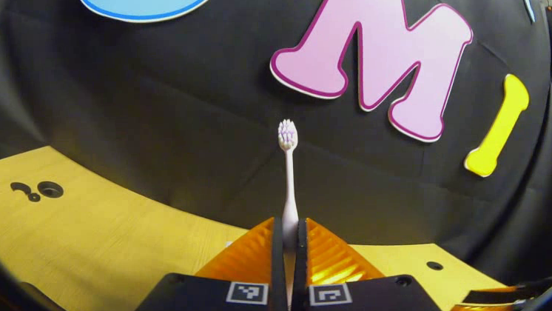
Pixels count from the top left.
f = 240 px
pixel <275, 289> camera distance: 8 cm.
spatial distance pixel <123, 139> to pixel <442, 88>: 57 cm.
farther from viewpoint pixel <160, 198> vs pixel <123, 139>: Pixel <160, 198>.
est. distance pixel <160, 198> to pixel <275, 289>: 39 cm.
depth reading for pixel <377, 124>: 36 cm.
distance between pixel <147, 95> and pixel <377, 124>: 36 cm.
